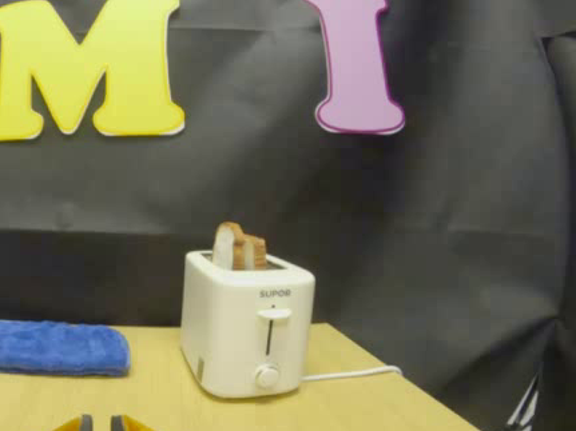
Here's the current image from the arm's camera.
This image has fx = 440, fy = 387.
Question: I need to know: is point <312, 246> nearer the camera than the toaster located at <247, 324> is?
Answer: nope

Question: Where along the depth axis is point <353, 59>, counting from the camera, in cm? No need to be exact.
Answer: 67 cm

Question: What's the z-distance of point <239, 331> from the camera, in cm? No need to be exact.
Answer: 45 cm

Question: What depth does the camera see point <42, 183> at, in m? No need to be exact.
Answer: 0.61 m

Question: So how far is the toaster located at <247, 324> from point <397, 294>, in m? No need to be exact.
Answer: 0.39 m

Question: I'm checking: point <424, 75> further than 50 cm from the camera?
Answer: yep

